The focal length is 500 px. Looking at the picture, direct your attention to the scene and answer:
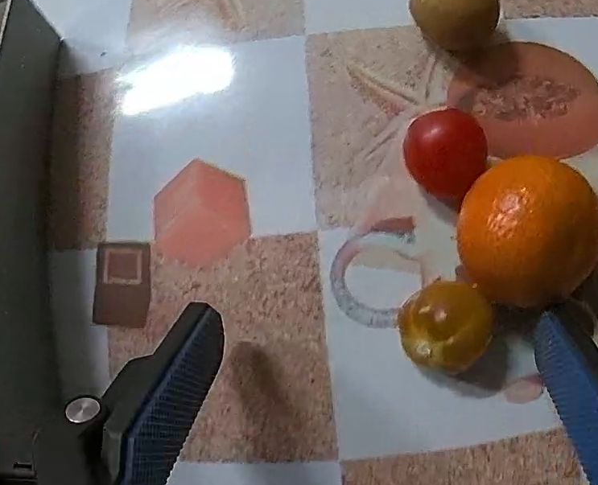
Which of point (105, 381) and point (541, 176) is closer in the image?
point (541, 176)

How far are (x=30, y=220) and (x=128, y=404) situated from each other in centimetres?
8.6

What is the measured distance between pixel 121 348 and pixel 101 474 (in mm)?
71

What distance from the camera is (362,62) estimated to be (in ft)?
0.475

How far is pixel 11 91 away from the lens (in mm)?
134

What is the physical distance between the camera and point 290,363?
0.133 meters

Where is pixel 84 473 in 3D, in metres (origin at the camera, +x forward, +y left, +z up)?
(0.068, 0.035, -0.037)

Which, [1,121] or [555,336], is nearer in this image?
[555,336]

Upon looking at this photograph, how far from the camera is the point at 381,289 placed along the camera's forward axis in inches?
5.20

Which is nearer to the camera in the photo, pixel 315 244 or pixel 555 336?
pixel 555 336

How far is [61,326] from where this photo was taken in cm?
14.5

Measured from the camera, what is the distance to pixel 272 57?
0.150 m

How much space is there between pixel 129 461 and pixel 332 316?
0.072 metres

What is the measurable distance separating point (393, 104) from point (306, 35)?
0.038 meters

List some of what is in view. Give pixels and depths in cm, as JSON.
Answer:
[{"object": "large orange", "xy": [529, 229], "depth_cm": 9.7}, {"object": "yellow-orange tomato", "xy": [446, 323], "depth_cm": 11.0}, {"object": "dark-rimmed tray", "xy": [8, 142], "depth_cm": 13.2}]

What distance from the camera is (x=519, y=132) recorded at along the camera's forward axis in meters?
0.133

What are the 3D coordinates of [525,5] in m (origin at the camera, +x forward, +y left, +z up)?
(0.140, -0.075, 0.079)

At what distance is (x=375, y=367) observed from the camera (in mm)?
129
